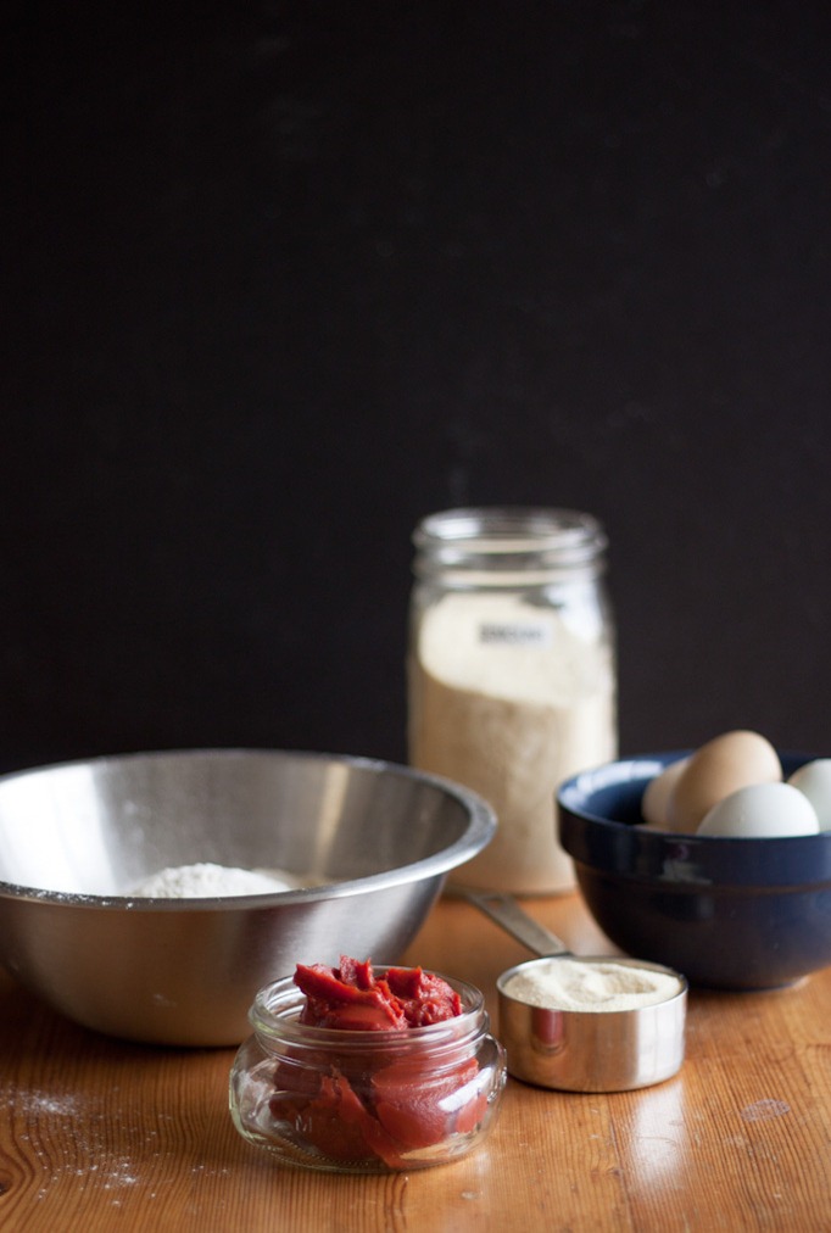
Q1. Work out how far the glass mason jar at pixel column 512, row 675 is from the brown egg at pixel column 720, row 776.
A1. 6.4 in

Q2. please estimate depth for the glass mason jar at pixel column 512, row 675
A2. 41.8 in

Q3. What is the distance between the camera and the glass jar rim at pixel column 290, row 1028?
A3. 30.8 in

